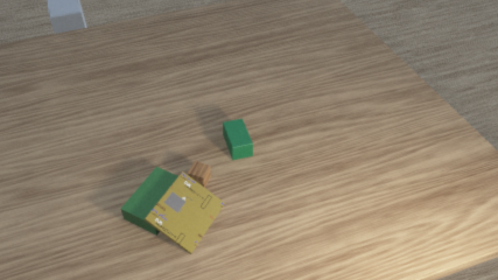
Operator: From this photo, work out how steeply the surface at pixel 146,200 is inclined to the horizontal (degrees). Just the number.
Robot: 0
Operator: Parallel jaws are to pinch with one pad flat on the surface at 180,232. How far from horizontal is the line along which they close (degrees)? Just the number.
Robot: 66
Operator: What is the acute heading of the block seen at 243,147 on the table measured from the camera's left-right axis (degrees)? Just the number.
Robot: 73
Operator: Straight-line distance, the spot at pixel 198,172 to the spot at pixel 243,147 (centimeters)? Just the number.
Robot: 10
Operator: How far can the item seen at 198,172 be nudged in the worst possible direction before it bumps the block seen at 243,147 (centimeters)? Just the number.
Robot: 6
